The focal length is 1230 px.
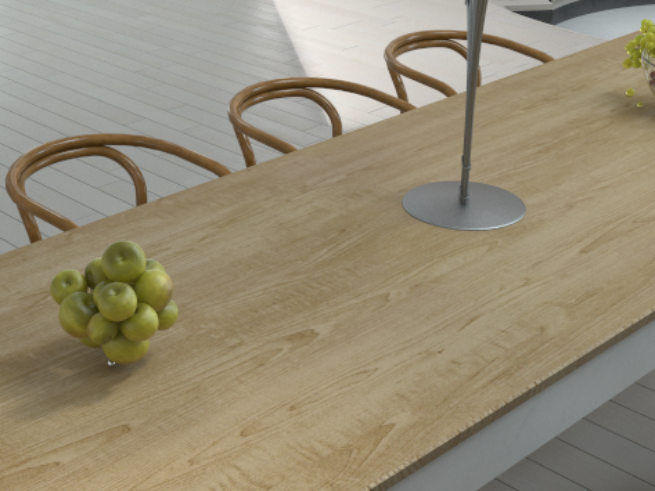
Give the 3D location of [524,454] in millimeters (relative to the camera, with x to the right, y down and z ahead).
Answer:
(338, 360, 2174)

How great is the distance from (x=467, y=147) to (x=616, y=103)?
90 cm

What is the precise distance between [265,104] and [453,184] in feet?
9.99

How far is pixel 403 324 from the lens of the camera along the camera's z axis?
7.24 feet

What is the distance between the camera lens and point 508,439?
6.94 ft

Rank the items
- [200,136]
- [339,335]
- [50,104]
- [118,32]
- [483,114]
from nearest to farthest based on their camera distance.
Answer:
[339,335] → [483,114] → [200,136] → [50,104] → [118,32]

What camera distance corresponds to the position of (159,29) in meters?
6.85

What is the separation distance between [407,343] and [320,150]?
36.9 inches

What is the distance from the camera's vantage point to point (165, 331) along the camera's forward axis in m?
2.16

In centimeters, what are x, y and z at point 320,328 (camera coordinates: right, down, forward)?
(-1, 15, 218)

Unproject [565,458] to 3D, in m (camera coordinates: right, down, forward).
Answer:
(0.61, 0.54, 3.24)

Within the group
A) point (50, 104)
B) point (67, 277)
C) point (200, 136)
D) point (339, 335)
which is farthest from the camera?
point (50, 104)

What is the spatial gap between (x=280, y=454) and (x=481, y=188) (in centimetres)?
109

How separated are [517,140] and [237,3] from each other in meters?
4.63

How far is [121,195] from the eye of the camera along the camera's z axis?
15.4ft

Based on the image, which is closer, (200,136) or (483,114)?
(483,114)

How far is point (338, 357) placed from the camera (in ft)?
6.88

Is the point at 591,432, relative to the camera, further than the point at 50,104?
No

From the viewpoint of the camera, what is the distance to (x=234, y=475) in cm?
179

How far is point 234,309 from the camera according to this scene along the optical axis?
2241 millimetres

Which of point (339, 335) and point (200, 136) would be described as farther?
point (200, 136)

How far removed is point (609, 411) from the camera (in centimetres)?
344

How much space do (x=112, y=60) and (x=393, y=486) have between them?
4769 mm
